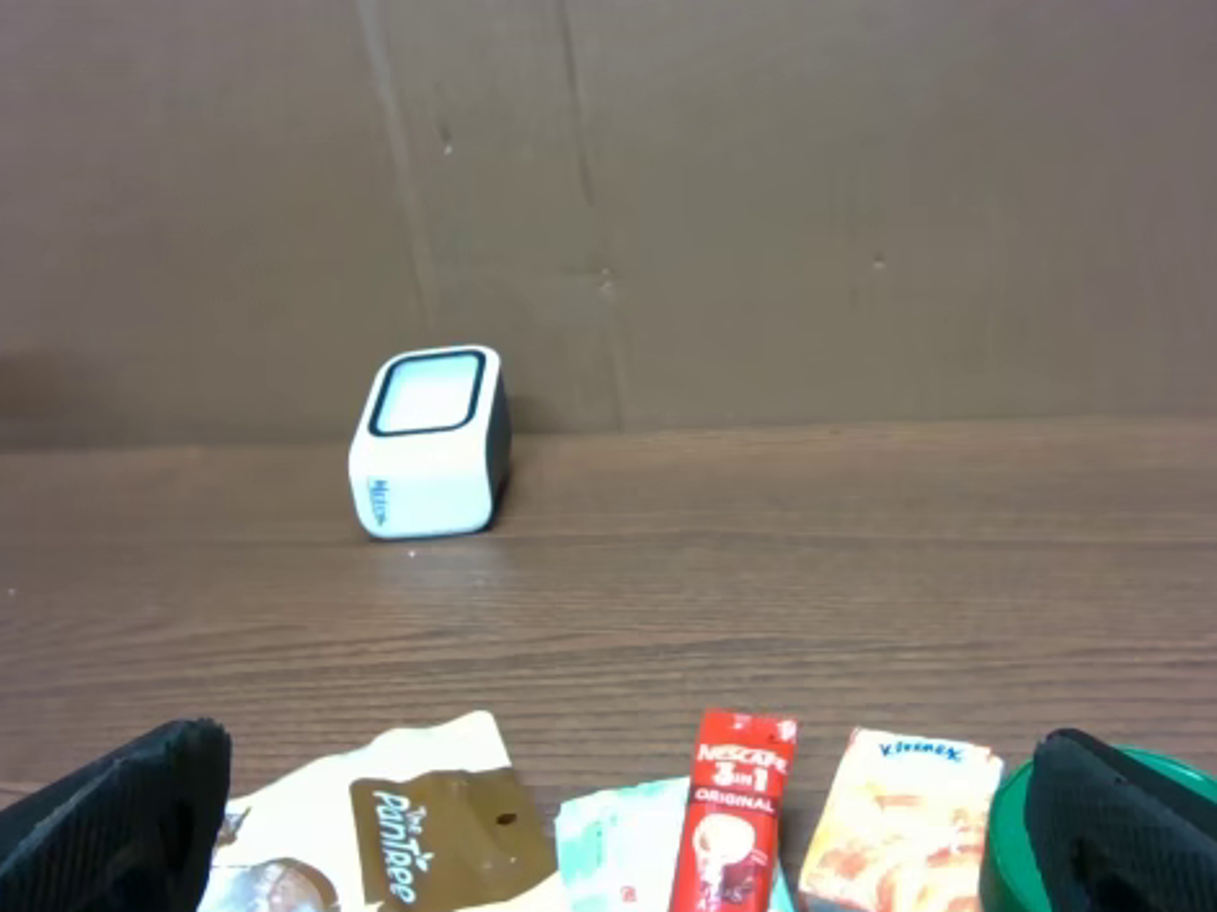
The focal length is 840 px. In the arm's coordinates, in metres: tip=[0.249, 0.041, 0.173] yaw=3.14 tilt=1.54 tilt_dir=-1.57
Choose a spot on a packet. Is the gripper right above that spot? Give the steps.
Packet: at (892, 861)
Going straight down, the gripper lands: below the image
Offset right in the image ≈ 0.061 m
Offset up in the image ≈ 0.109 m
Image right, in the arm's axes = (cos(yaw), sin(yaw)) = (cos(3.14), sin(3.14)) = (-1.000, 0.002)
Image up, in the arm's axes = (-sin(yaw), cos(yaw)) = (-0.002, -1.000)
Move = offset right * image right + offset up * image up = 0.061 * (-1.000, 0.002) + 0.109 * (-0.002, -1.000) = (-0.061, -0.109) m
Goal = tip + move = (0.249, 0.041) + (-0.061, -0.109) = (0.188, -0.068) m
Distance to move = sqrt((-0.061)^2 + (-0.109)^2) = 0.125 m
Lined up (within 0.02 m)? 0.125 >= 0.02, so no
